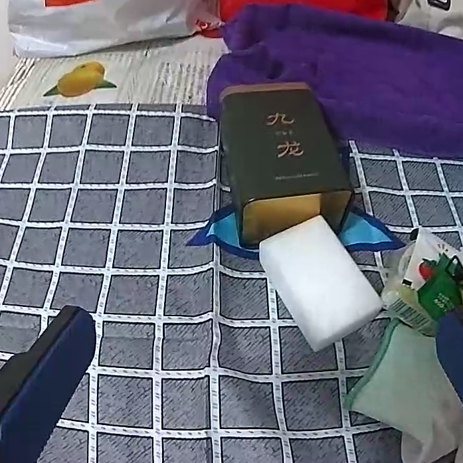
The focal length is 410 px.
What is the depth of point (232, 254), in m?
0.299
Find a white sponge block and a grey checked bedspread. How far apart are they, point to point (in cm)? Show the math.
White sponge block: pixel (327, 294), depth ≈ 25.0 cm
Grey checked bedspread: pixel (205, 459), depth ≈ 20.1 cm
Offset in the image plane ≈ 11.9 cm
Depth offset = 25.0 − 20.1 = 4.9 cm
Distance = √(offset in the image plane² + depth offset²) = √(11.9² + 4.9²) = 12.9 cm
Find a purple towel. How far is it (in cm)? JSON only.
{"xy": [412, 90], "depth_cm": 44.6}
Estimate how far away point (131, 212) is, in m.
0.316
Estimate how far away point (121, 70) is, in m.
0.442
